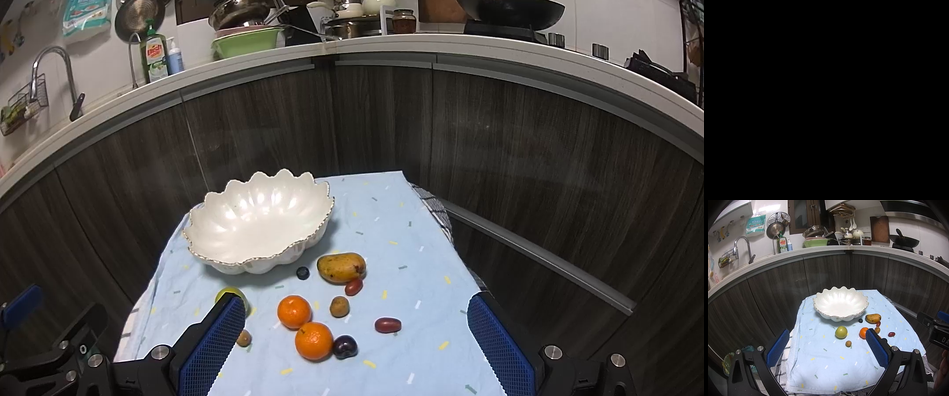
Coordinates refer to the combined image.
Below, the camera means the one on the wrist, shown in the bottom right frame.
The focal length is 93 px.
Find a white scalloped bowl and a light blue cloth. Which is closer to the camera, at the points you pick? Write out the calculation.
White scalloped bowl: pixel (840, 304), depth ≈ 52.8 cm
Light blue cloth: pixel (828, 358), depth ≈ 26.9 cm
Comparison: 26.9 < 52.8
Answer: light blue cloth
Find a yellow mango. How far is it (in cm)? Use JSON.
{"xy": [873, 318], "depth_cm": 37.1}
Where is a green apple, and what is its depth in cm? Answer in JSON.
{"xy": [841, 332], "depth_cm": 32.1}
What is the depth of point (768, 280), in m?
0.482
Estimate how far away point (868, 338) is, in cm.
9.7
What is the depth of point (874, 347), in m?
0.080
